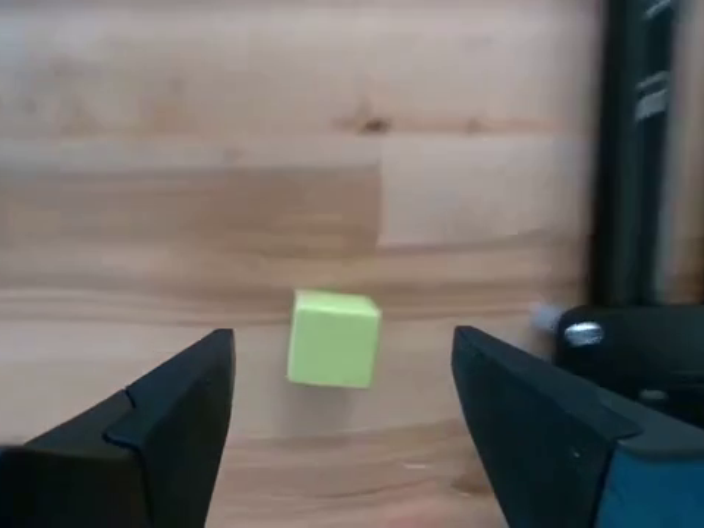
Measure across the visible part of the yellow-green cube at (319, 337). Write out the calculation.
Physical size ~ 3.2 cm
Edges: (289, 335), (376, 343)
Size in the image = sqrt((376 - 289)**2 + (343 - 335)**2) = 87 px
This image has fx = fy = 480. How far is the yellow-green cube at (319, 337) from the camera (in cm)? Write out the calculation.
Depth = focal length * physical size / size in the image = 480 * 3.2 / 87 = 17.7 cm
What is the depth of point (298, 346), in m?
0.174
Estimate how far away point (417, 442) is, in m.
0.215
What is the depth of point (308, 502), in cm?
21.6
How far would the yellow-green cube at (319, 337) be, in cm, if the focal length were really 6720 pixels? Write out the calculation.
Depth = focal length * physical size / size in the image = 6720 * 3.2 / 87 = 247.2 cm
